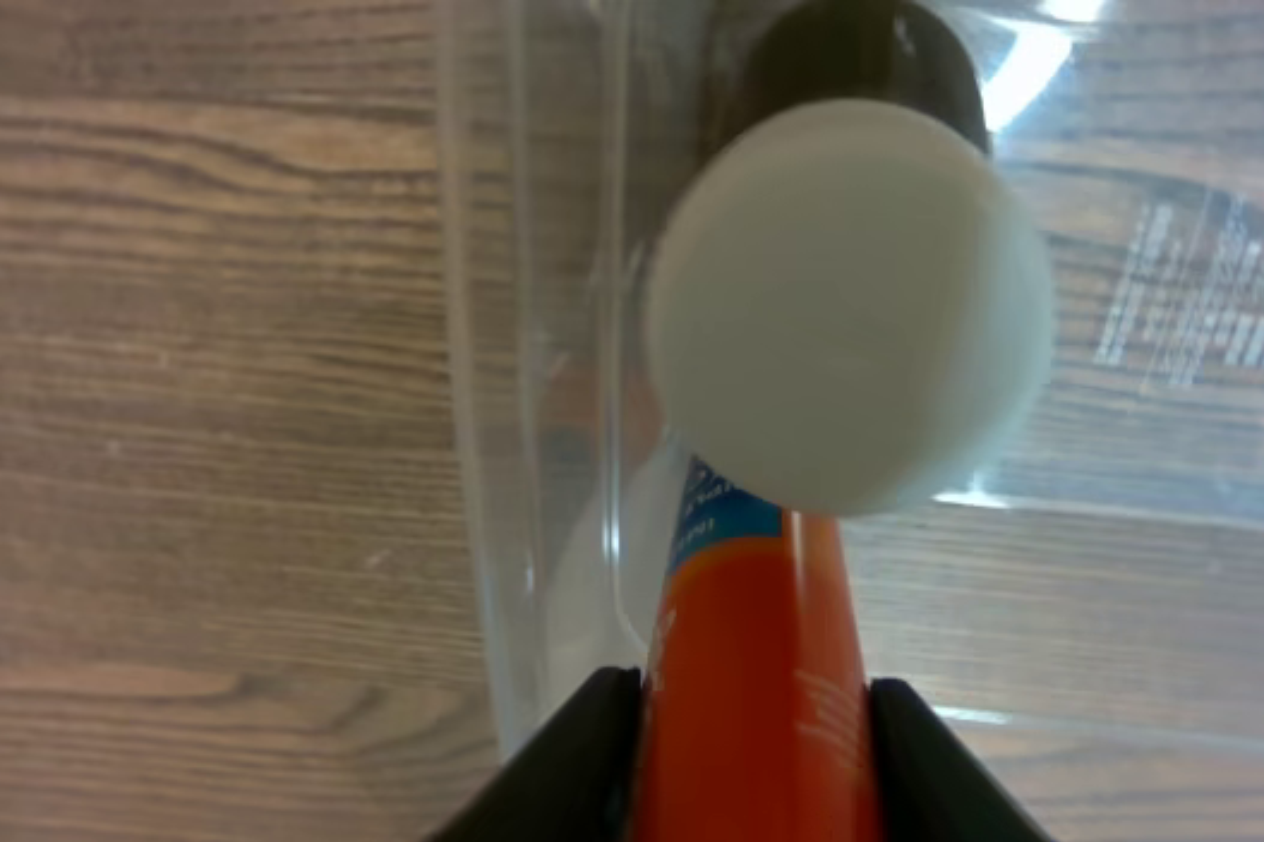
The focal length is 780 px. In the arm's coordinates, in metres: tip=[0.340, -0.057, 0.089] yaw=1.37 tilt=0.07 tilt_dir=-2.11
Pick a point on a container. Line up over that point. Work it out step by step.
Container: at (1188, 610)
Where the gripper would land: (770, 404)
Error right in the image ≈ 0.110 m
Error up in the image ≈ -0.054 m
Image right, in the arm's axes = (cos(yaw), sin(yaw)) = (cos(1.37), sin(1.37)) = (0.199, 0.980)
Image up, in the arm's axes = (-sin(yaw), cos(yaw)) = (-0.980, 0.199)
Move = error right × image right + error up × image up = 0.110 × (0.199, 0.980) + (-0.054) × (-0.980, 0.199) = (0.075, 0.097) m
Target = tip + move = (0.340, -0.057) + (0.075, 0.097) = (0.415, 0.040) m
Distance to move = √(0.075² + 0.097²) = 0.123 m
Lined up already (within 0.02 m)? 0.123 ≥ 0.02, so no
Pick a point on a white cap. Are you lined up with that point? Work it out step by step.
White cap: at (847, 322)
Where the gripper would land: (770, 404)
Error right in the image ≈ 0.008 m
Error up in the image ≈ 0.055 m
Image right, in the arm's axes = (cos(yaw), sin(yaw)) = (cos(1.37), sin(1.37)) = (0.199, 0.980)
Image up, in the arm's axes = (-sin(yaw), cos(yaw)) = (-0.980, 0.199)
Move = error right × image right + error up × image up = 0.008 × (0.199, 0.980) + 0.055 × (-0.980, 0.199) = (-0.052, 0.019) m
Target = tip + move = (0.340, -0.057) + (-0.052, 0.019) = (0.288, -0.038) m
Distance to move = √((-0.052)² + 0.019²) = 0.055 m
Lined up (within 0.02 m)? 0.055 ≥ 0.02, so no
